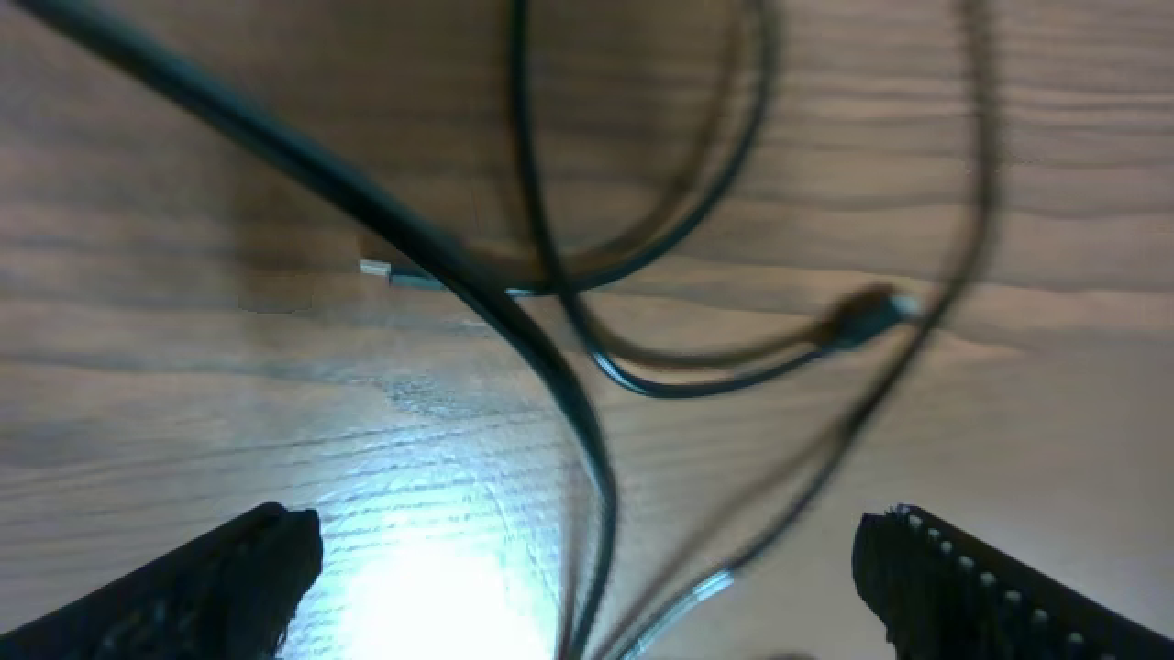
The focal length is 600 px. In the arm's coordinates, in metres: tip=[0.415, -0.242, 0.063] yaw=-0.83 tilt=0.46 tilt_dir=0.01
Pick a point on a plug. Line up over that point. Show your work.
Plug: pixel (874, 310)
Where the gripper would land: (508, 429)
Gap right in the picture ≈ 0.113 m
Gap up in the picture ≈ 0.030 m
Picture right, in the arm's axes = (cos(yaw), sin(yaw)) = (cos(-0.83), sin(-0.83)) = (0.675, -0.738)
Picture up, in the arm's axes = (-sin(yaw), cos(yaw)) = (0.738, 0.675)
Move = gap right × picture right + gap up × picture up = 0.113 × (0.675, -0.738) + 0.030 × (0.738, 0.675) = (0.098, -0.063) m
New position = tip + move = (0.415, -0.242) + (0.098, -0.063) = (0.513, -0.305) m
Length of the move = √(0.098² + (-0.063)²) = 0.117 m
Already lined up (within 0.02 m)? 0.117 ≥ 0.02, so no
